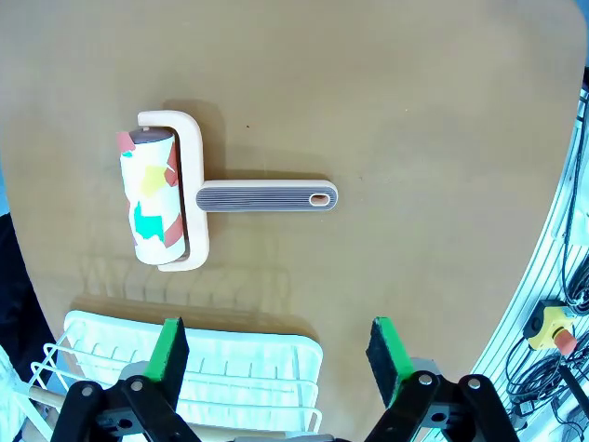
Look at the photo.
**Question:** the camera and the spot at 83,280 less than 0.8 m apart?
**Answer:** yes

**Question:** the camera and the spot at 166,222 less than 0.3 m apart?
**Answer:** yes

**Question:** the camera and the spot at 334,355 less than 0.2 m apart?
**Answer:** no

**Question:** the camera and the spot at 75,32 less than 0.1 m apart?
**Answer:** no

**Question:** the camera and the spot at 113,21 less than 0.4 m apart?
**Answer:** yes

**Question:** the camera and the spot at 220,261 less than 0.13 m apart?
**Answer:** no

